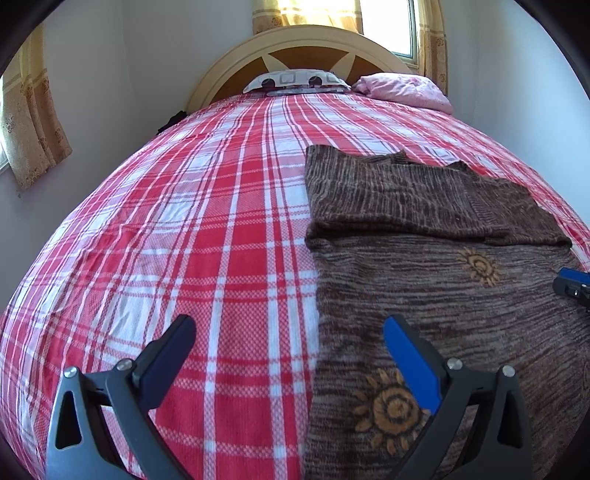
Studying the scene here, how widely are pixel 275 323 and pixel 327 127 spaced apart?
1.587ft

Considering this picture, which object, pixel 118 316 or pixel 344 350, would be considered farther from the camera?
pixel 118 316

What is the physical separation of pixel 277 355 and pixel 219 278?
0.082m

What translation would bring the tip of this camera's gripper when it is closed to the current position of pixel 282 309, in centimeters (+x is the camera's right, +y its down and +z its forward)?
(-0.4, 0.6, 2.5)

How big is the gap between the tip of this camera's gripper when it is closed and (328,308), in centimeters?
3.1

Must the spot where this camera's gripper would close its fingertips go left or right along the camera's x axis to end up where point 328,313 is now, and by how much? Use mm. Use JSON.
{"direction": "right", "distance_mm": 27}

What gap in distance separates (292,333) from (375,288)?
2.69 inches

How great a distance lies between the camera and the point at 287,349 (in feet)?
0.439

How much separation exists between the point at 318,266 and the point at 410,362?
110 millimetres

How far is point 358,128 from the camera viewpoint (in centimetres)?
47.8

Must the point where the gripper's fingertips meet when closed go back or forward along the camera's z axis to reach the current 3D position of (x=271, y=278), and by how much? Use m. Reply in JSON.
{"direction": "forward", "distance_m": 0.047}

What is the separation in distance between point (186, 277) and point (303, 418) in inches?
5.77

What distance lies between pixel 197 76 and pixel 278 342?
1929mm

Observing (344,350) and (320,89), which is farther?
(320,89)

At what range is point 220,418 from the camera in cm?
10.1

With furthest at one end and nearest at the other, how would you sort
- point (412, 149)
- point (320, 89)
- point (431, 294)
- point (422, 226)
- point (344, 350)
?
point (320, 89), point (412, 149), point (422, 226), point (431, 294), point (344, 350)

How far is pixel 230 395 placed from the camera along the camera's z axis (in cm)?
11.2

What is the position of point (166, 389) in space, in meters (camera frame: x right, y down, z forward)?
(-0.048, 0.055, 0.068)

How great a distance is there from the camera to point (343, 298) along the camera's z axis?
150mm

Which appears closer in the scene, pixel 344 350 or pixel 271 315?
pixel 344 350

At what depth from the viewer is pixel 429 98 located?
909mm

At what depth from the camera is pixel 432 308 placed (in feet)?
0.453

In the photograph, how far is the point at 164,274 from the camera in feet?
0.613

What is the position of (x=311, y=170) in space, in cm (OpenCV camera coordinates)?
(3.1, -10.6, 27.9)

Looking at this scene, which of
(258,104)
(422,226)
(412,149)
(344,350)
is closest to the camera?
(344,350)

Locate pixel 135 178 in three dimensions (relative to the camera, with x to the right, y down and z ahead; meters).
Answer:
(-0.324, -0.156, 0.380)

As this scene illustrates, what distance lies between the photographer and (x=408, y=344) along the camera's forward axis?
78 mm
